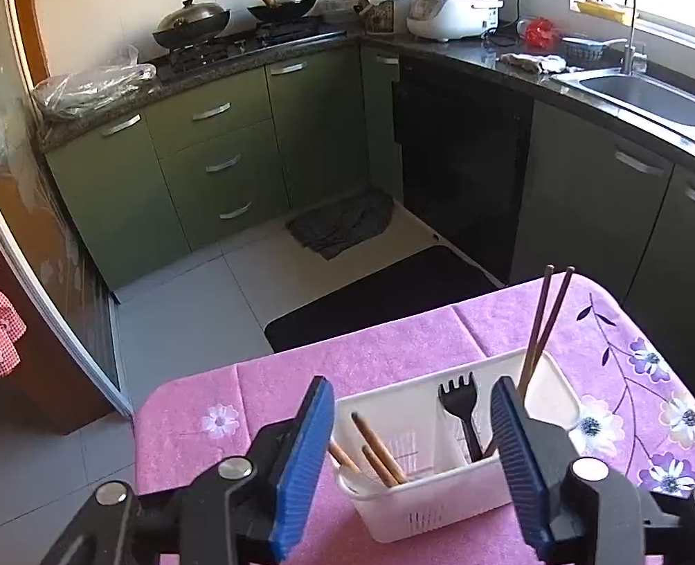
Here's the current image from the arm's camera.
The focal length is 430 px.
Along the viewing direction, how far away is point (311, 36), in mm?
1525
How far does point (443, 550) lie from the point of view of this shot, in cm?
29.6
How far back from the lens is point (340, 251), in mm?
1755
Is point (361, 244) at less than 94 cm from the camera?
No.
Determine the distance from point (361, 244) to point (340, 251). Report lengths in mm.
95
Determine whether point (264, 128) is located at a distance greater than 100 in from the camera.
No.
